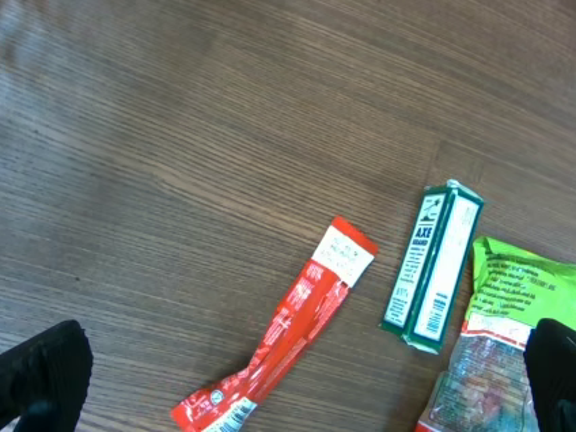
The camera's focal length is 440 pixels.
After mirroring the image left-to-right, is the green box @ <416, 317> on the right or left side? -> Left.
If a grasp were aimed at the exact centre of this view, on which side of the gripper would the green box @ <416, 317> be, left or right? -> Right.
